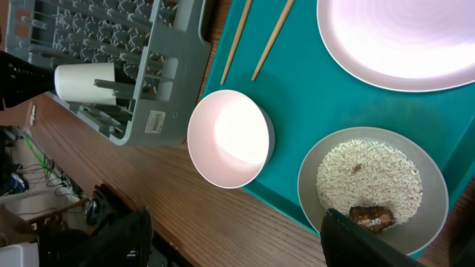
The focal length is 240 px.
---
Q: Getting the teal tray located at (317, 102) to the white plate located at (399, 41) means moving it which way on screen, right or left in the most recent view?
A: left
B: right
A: B
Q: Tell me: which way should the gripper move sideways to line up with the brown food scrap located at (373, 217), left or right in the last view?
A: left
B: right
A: B
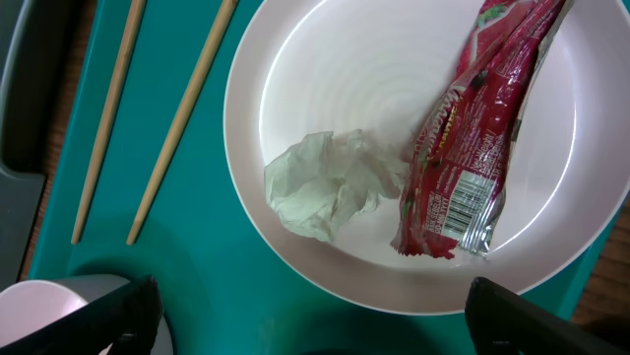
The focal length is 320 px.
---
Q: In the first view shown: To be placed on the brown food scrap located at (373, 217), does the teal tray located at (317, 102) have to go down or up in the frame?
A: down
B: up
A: A
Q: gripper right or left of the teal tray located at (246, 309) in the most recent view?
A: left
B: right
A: B
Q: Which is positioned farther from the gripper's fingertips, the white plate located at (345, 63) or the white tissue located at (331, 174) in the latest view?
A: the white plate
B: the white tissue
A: A
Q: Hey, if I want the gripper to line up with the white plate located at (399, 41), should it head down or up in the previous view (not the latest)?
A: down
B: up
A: B
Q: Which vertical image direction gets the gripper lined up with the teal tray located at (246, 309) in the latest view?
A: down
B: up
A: A
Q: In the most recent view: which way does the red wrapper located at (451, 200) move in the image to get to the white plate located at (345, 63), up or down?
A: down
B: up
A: B
